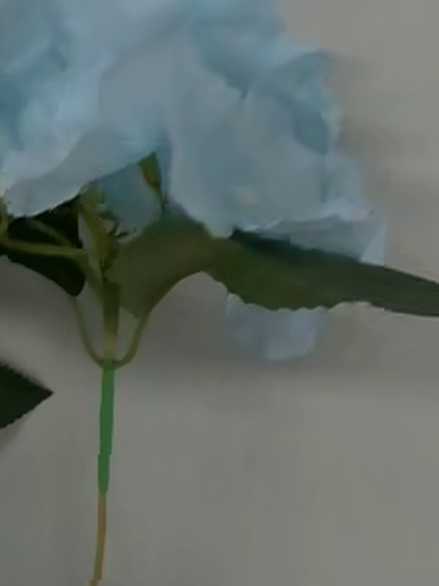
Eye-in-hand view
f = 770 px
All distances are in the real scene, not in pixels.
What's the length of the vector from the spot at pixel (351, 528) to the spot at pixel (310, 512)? 16 mm
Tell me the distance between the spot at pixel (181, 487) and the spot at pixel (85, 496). 40 mm
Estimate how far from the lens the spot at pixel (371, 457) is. 266 mm
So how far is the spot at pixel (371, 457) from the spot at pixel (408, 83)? 127 mm
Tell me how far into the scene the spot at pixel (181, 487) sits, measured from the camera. 289 mm
